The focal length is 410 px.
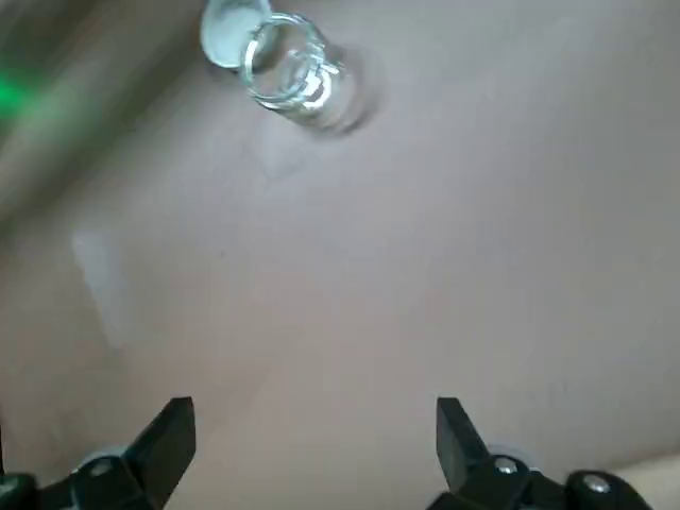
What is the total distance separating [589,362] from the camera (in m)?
0.334

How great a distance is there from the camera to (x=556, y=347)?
34.3cm

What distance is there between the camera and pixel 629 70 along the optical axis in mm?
314

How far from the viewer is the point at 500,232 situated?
0.356 meters

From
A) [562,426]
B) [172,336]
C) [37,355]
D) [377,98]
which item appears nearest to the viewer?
[562,426]

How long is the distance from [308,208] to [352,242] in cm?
5.9

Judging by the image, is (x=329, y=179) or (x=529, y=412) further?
(x=329, y=179)

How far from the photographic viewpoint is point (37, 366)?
24.15 inches

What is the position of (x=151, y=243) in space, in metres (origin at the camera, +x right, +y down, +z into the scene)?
(-0.238, -0.016, 0.513)

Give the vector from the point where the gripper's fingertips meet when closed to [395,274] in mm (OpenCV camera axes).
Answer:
(60, -38, 238)

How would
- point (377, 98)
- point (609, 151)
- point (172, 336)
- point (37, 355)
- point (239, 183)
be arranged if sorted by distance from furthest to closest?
point (37, 355)
point (172, 336)
point (239, 183)
point (377, 98)
point (609, 151)

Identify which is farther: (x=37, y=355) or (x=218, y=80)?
(x=37, y=355)

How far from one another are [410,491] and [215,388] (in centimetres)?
24.5

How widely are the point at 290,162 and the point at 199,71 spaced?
0.164 meters

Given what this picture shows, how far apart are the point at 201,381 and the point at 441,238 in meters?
0.330

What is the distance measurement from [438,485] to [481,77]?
37.6 centimetres

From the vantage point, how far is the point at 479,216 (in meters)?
0.362

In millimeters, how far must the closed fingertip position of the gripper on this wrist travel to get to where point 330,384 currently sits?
282

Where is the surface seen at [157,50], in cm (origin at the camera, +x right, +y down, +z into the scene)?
(-22.3, -25.0, 49.5)

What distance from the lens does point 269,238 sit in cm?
44.6

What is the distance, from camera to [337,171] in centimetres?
41.2

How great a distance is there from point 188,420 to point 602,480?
116 mm

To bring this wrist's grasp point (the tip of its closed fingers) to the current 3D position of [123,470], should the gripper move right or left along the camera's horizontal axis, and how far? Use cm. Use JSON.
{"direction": "left", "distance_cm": 4.3}

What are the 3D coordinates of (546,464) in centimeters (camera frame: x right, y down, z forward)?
(17.6, 17.9, 35.0)

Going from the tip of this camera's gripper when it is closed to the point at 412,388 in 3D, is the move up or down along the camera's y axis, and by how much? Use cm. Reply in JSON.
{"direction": "down", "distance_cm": 7.1}

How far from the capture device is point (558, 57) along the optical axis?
0.332 metres

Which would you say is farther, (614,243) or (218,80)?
(218,80)
